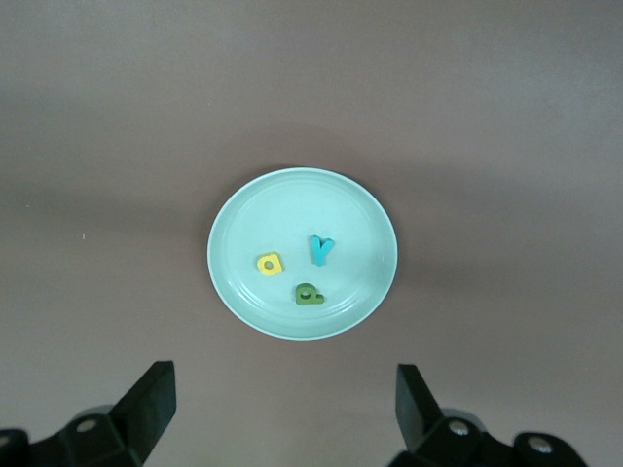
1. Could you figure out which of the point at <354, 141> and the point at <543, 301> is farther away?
the point at <543, 301>
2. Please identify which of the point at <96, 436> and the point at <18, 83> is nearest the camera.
the point at <96, 436>
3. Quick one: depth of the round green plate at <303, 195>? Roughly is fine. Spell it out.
three hundred eighty-six millimetres
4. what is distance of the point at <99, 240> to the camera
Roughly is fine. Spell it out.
four hundred nine millimetres
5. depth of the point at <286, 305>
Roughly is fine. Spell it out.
four hundred thirty-three millimetres
